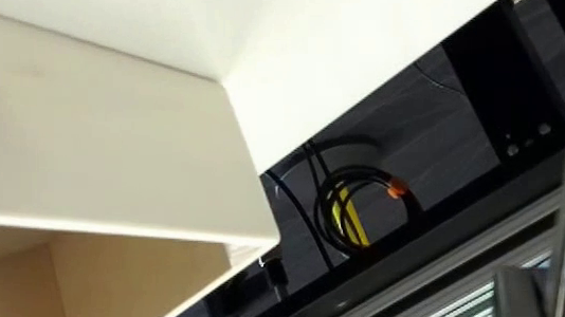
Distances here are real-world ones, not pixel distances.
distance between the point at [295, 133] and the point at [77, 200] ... 0.136 m.
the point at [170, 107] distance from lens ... 0.246 m.
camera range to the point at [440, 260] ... 0.542 m.
